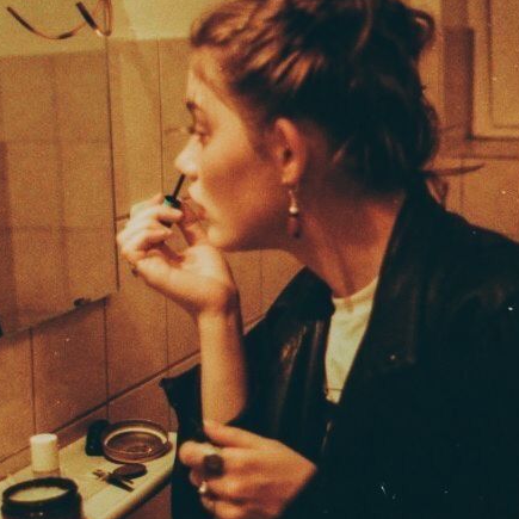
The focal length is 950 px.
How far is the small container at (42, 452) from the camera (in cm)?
111.6
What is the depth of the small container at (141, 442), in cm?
127.2
